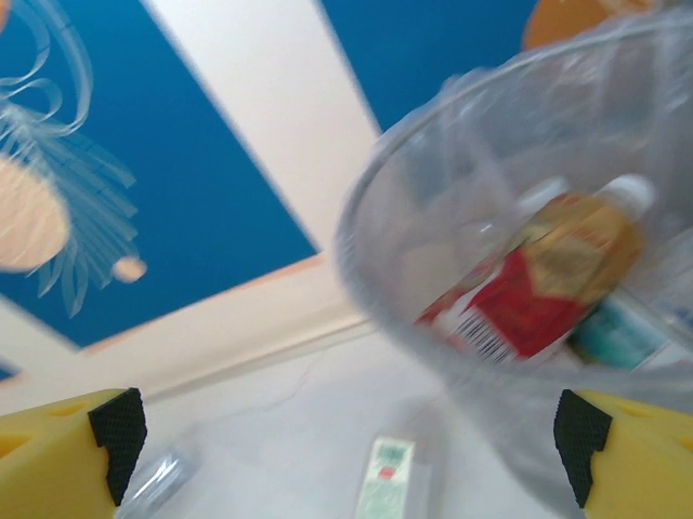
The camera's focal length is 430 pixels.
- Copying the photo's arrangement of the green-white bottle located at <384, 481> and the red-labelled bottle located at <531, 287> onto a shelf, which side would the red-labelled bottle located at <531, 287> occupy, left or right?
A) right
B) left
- A
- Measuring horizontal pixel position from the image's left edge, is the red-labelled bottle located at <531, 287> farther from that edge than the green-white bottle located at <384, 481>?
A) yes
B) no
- A
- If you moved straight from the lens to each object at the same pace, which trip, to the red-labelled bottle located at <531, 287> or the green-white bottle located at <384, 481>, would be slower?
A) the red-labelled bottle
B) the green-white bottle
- B
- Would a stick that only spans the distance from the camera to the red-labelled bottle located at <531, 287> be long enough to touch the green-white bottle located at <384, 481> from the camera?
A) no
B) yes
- A
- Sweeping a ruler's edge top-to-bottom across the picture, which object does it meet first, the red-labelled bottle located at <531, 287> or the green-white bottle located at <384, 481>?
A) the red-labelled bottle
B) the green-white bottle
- A
